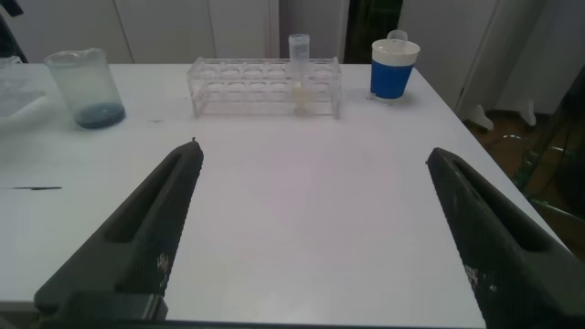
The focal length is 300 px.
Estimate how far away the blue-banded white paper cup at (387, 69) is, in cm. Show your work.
Physical size ≈ 11.6 cm
Edge pixels: (377, 97), (402, 31)
Size in pixels = √((402 - 377)² + (97 - 31)²) = 71 px
Depth = focal length · physical size / size in pixels = 300 · 11.6 / 71 = 49.0 cm
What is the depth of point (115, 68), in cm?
65.9
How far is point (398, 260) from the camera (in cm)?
28.3
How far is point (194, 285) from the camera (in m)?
0.266
